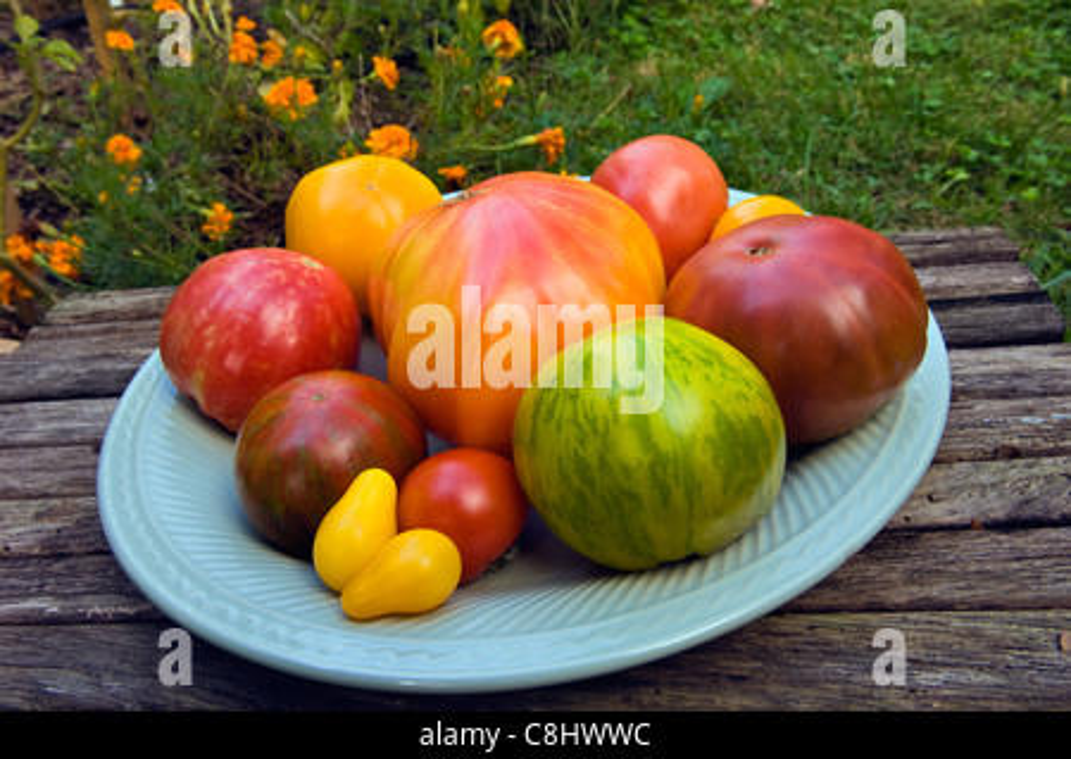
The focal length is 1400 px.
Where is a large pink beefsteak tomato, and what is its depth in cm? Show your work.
Pixel: (505, 293)
Opposite edges: (391, 381), (624, 203)
Span in pixels = sqrt((624 - 391)**2 + (381 - 203)**2) = 293 px
True span ~ 12.2 cm
Distance = focal length * true span / span in pixels = 1400 * 12.2 / 293 = 58.3 cm
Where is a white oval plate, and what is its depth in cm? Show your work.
Pixel: (512, 600)
Opposite edges: (127, 572), (898, 507)
Span in pixels = sqrt((898 - 127)**2 + (572 - 507)**2) = 774 px
True span ~ 29.2 cm
Distance = focal length * true span / span in pixels = 1400 * 29.2 / 774 = 52.8 cm
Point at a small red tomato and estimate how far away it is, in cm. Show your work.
Pixel: (667, 191)
Opposite edges: (629, 143), (708, 239)
Span in pixels = sqrt((708 - 629)**2 + (239 - 143)**2) = 124 px
True span ~ 6.0 cm
Distance = focal length * true span / span in pixels = 1400 * 6.0 / 124 = 67.7 cm
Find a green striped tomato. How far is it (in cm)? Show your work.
Pixel: (650, 443)
Opposite edges: (515, 453), (784, 436)
Span in pixels = sqrt((784 - 515)**2 + (453 - 436)**2) = 270 px
True span ~ 9.9 cm
Distance = focal length * true span / span in pixels = 1400 * 9.9 / 270 = 51.3 cm
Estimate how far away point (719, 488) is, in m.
0.510
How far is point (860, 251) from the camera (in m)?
0.573
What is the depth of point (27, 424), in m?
0.726
